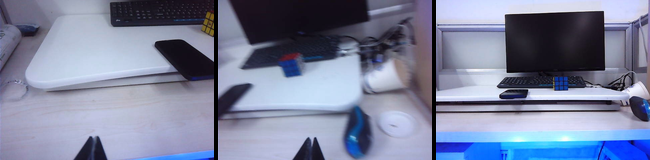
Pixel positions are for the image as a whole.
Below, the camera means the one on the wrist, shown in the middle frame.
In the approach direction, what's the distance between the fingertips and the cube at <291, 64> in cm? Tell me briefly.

Around 36.0 centimeters forward.

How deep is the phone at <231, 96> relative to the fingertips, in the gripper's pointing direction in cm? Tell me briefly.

Still 29.0 centimeters.

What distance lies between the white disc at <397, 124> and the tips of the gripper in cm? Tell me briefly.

26.4 centimeters, roughly.

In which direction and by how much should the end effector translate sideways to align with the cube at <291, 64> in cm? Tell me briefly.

My estimate is 10.9 centimeters left.

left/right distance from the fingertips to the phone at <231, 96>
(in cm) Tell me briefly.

From here, 27.9 centimeters left.

